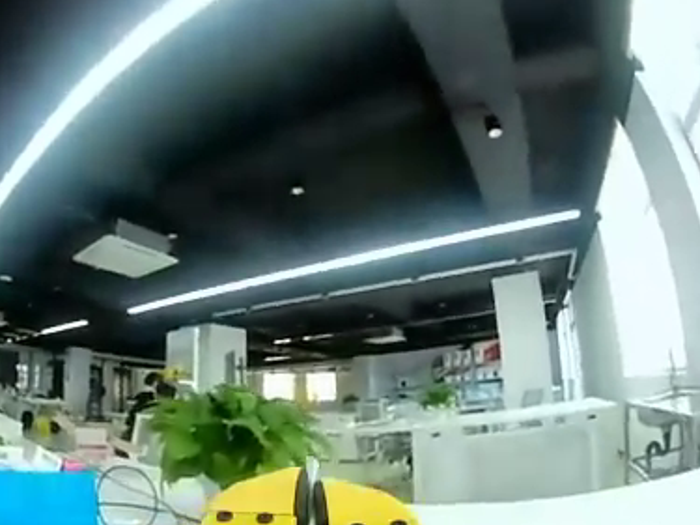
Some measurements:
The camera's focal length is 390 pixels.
Q: What's the camera's distance to the blue bin seen at (30, 507)? (Unit: feet) Number only.
A: 1.2
Q: Depth reading at the potted plant seen at (228, 434)? (Unit: feet) Number only.
A: 2.1
Q: Which object has the greater depth, point (659, 185) or point (226, 127)?
A: point (226, 127)
Q: Identify whichever of point (56, 195) and point (475, 32) lies farther from the camera.
A: point (56, 195)
